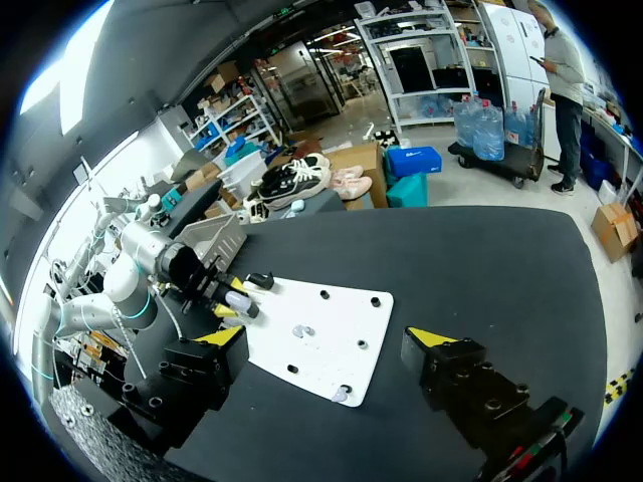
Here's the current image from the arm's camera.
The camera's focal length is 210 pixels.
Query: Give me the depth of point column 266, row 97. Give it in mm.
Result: Approximately 2551 millimetres.
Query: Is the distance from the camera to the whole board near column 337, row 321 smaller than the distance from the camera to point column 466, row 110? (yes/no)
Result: Yes.
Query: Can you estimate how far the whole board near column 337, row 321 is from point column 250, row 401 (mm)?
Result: Approximately 186 millimetres.
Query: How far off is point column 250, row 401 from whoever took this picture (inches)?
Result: Approximately 10 inches.
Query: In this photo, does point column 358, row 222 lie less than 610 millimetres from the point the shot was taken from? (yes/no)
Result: Yes.
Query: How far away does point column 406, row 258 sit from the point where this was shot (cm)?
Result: Approximately 31 centimetres.
